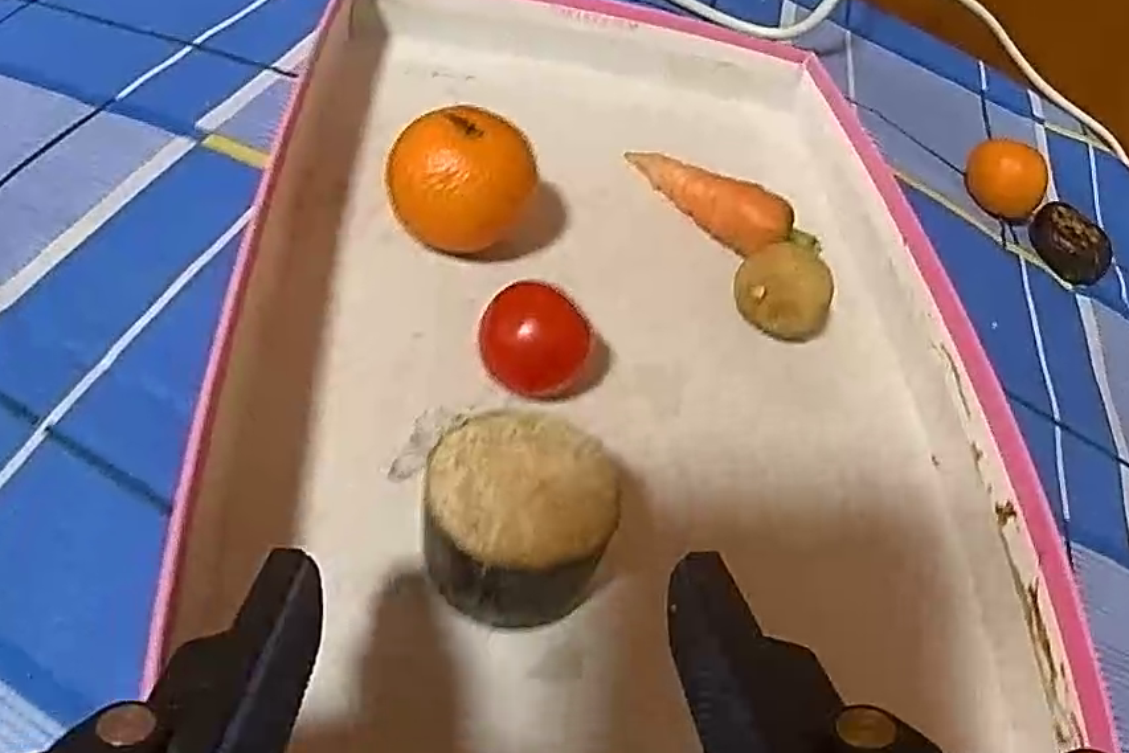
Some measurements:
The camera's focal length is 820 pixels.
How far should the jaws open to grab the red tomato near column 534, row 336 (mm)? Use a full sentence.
The red tomato near column 534, row 336 is approximately 25 mm in width.
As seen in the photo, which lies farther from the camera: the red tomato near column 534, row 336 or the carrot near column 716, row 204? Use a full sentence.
Of the red tomato near column 534, row 336 and the carrot near column 716, row 204, the more distant from the viewpoint is the carrot.
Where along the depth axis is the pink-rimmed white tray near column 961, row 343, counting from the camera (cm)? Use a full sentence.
The z-distance from the camera to the pink-rimmed white tray near column 961, row 343 is 20.2 cm.
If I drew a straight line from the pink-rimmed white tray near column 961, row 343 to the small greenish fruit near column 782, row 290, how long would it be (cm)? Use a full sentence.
The straight-line distance between the pink-rimmed white tray near column 961, row 343 and the small greenish fruit near column 782, row 290 is 5.6 cm.
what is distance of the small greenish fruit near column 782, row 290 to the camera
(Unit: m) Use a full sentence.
The depth of the small greenish fruit near column 782, row 290 is 0.212 m.
